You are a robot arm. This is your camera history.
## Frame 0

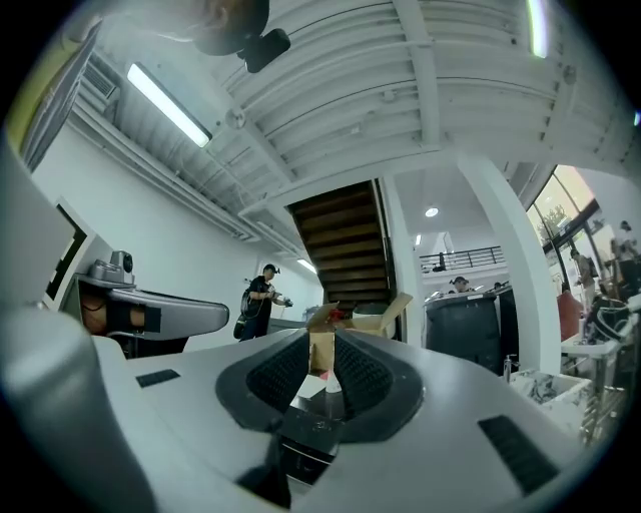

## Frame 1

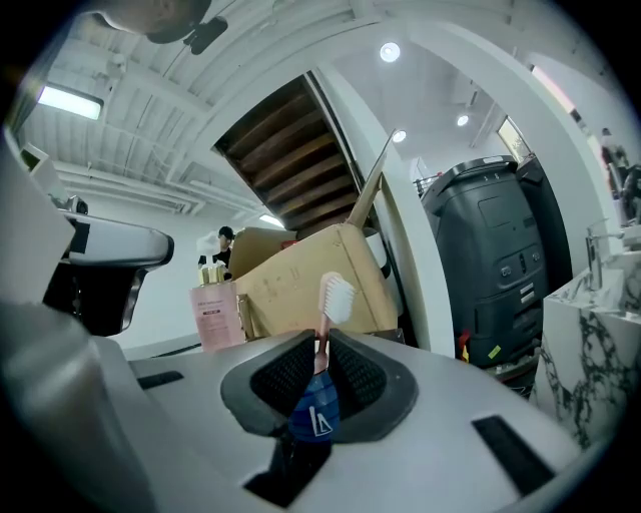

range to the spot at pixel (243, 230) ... 55 centimetres.
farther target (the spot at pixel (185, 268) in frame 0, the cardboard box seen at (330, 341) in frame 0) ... The spot at pixel (185, 268) in frame 0.
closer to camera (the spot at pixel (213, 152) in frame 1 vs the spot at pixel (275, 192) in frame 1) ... The spot at pixel (213, 152) in frame 1.
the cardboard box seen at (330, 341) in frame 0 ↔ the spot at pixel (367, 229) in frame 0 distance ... 162 centimetres.
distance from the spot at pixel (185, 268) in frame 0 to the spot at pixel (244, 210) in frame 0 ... 134 centimetres.
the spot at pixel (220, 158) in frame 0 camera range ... 154 centimetres.
